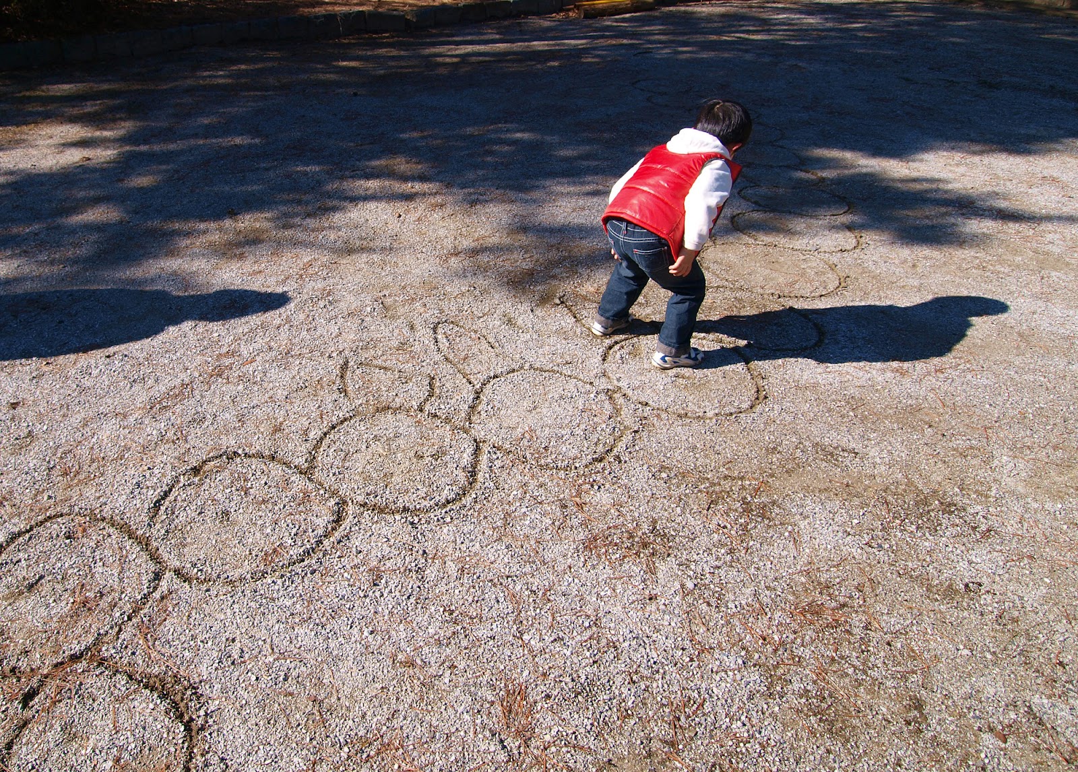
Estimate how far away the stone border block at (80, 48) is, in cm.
627.0
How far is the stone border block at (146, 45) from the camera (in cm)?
652.3
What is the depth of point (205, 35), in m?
6.85
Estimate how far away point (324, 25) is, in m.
7.33
